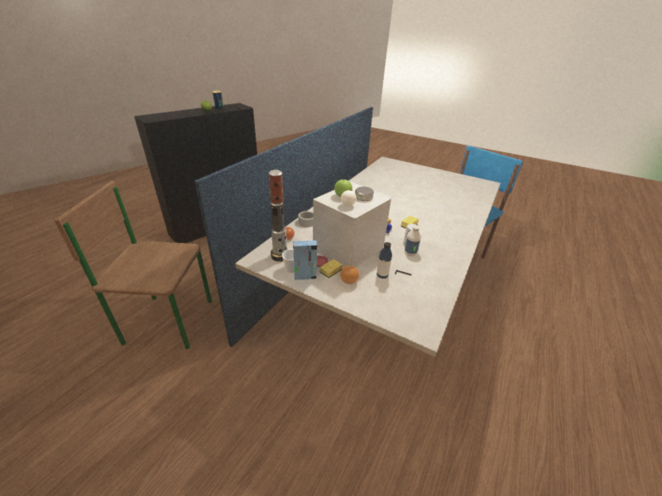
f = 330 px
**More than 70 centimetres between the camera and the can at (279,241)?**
yes

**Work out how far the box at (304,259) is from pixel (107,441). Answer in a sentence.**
The segment joining the box at (304,259) and pixel (107,441) has a length of 123 centimetres.

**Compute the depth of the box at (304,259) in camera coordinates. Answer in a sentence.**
The box at (304,259) appears at a camera distance of 138 centimetres.

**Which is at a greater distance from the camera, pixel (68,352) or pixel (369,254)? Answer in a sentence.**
In terms of distance to the camera, between pixel (68,352) and pixel (369,254) the larger belongs to pixel (68,352).

